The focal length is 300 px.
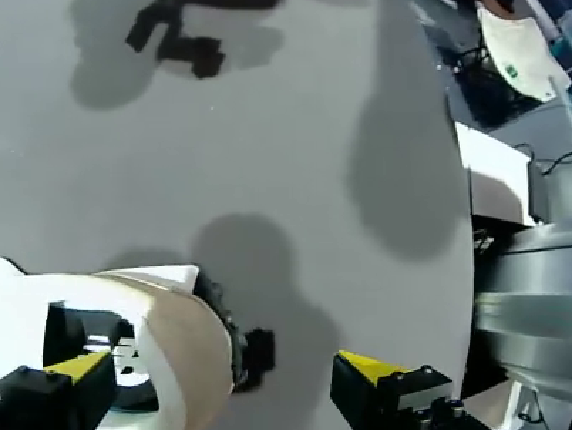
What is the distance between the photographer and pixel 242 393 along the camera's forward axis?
0.597ft

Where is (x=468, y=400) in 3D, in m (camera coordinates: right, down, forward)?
(0.436, 0.389, 0.490)

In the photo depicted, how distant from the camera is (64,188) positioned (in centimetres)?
17.6

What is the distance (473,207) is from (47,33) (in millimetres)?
758

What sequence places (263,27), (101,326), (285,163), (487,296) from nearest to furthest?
(101,326)
(285,163)
(263,27)
(487,296)

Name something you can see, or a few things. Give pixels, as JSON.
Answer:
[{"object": "white shoe", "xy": [7, 335]}]

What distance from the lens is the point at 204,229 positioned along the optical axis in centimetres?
19.8

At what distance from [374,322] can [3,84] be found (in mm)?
398

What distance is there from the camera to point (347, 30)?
27.6 cm

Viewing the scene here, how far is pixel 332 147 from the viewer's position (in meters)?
0.237

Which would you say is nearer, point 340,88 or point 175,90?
point 175,90

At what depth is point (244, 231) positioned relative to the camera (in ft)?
0.673

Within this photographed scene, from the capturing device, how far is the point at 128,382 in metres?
0.126

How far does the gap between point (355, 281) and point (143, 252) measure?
0.506 feet

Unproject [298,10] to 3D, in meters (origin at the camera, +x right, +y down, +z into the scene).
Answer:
(0.022, -0.215, 0.265)

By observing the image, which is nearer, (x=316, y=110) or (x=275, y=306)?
(x=275, y=306)

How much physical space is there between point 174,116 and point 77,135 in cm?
7.8

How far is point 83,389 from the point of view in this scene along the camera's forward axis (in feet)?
0.204
